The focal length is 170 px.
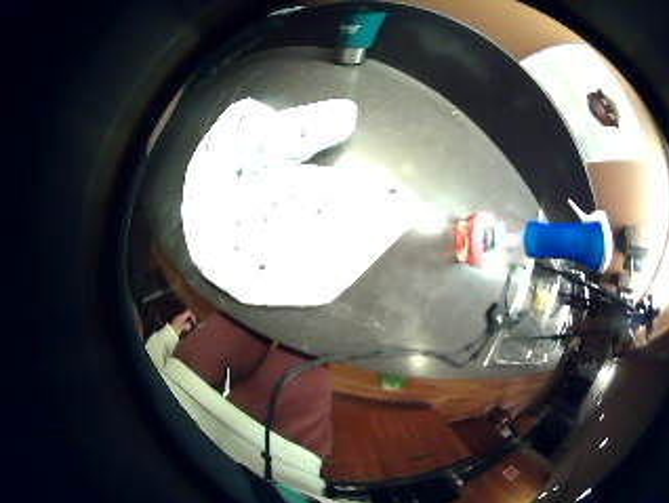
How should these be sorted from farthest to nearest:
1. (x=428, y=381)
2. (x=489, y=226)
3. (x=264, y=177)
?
(x=428, y=381)
(x=264, y=177)
(x=489, y=226)

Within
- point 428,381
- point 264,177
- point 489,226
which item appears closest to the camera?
point 489,226

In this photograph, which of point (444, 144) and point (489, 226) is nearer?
point (489, 226)

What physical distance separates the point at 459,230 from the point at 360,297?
21.8 centimetres

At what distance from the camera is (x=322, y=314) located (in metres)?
0.269

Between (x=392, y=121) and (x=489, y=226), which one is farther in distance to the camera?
(x=392, y=121)

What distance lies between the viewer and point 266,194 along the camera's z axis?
0.273 meters

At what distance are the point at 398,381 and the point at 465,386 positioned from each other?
0.808 m

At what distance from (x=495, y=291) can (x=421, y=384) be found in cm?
145.4

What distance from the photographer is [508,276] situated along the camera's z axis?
0.262 meters

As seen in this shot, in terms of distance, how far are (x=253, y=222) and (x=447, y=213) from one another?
13.59 inches

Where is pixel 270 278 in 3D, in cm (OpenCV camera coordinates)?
(-10.5, 4.2, 26.8)

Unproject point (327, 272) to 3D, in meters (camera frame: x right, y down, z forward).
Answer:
(-0.012, 0.031, 0.263)

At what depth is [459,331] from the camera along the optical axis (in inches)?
10.23

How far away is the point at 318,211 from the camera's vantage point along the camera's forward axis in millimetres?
268

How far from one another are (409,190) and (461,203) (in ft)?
0.400

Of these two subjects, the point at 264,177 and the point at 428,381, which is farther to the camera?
the point at 428,381

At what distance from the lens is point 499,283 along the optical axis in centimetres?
26.1

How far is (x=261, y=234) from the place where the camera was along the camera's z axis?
272mm

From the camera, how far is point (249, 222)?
0.895 feet

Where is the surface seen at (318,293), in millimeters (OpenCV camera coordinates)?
(-26, 63, 263)

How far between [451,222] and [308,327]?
32.0cm

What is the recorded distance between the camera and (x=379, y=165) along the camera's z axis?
0.901 feet
